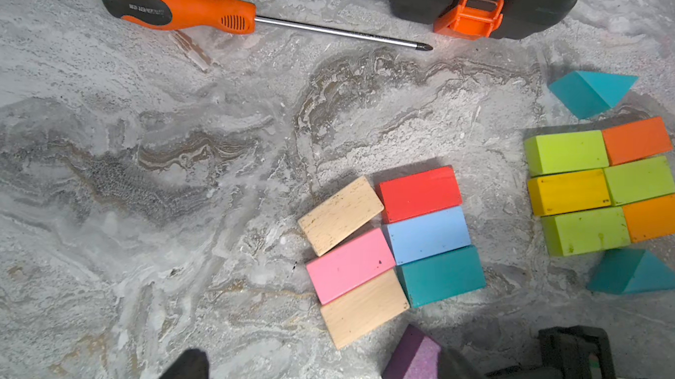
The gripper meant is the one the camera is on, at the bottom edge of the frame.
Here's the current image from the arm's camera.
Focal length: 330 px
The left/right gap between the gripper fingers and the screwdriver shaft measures 52 mm to the left.
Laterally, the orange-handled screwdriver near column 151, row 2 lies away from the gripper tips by 124 mm to the left.
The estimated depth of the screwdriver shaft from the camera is 270 mm.
